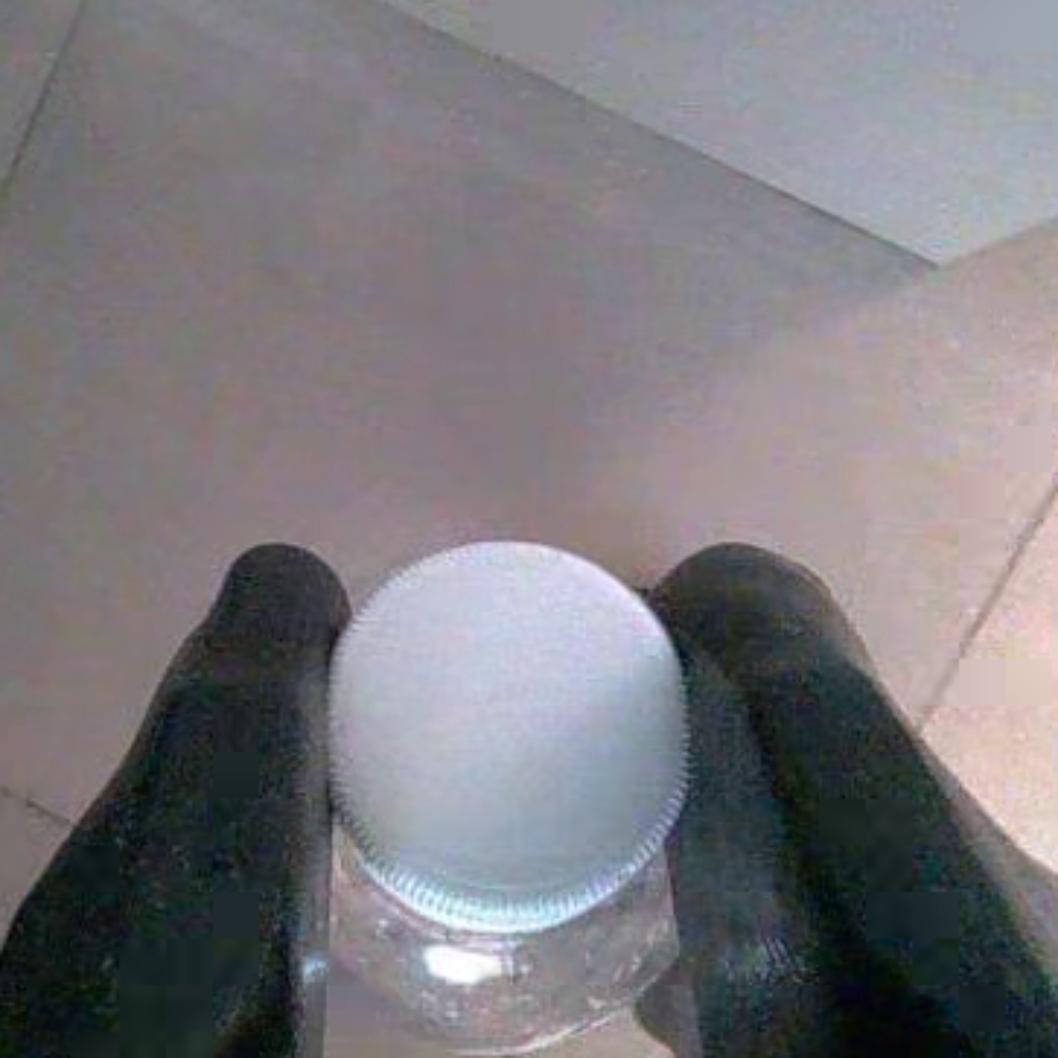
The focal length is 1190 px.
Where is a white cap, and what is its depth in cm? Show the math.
Pixel: (505, 703)
Opposite edges: (508, 543), (508, 931)
Apparent size = 931 - 543 = 388 px
Physical size: about 2.8 cm
Distance = focal length * physical size / apparent size = 1190 * 2.8 / 388 = 8.6 cm
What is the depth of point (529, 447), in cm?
64.8
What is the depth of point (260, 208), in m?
0.665
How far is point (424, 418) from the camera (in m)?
0.656
